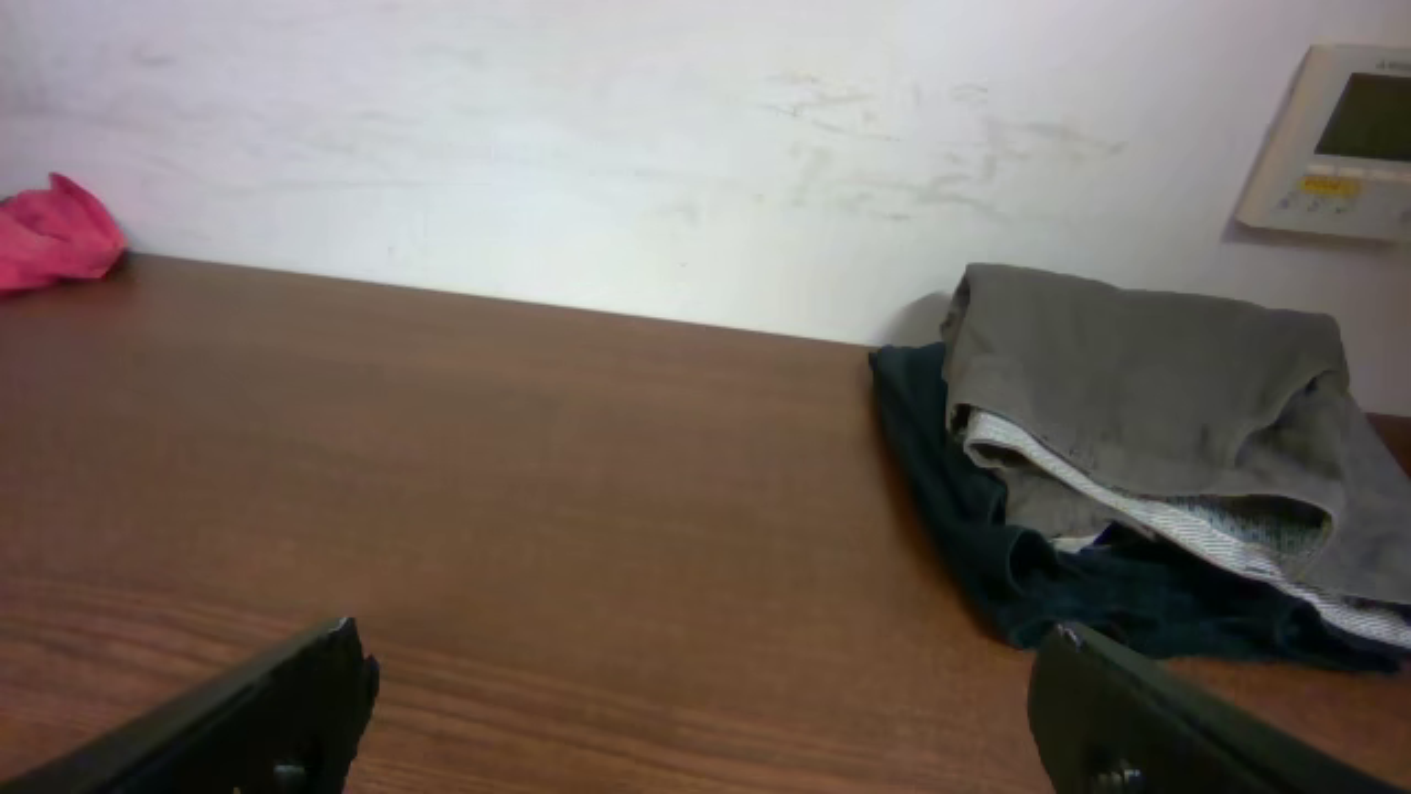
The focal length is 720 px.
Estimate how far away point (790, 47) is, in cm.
51.7
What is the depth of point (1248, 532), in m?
0.325
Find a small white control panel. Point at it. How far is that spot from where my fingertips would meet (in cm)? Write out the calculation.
Where the fingertips would meet: at (697, 657), depth ≈ 9.5 cm
Small white control panel: at (1343, 142), depth ≈ 48.8 cm
Forward = object depth − fingertip depth = 48.8 − 9.5 = 39.3 cm
Right of the fingertips ≈ 44.3 cm
Down from the fingertips ≈ -20.8 cm
Total distance = √(forward² + right² + down²) = √(39.3² + 44.3² + (-20.8)²) = 62.8 cm
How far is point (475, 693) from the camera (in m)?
0.284
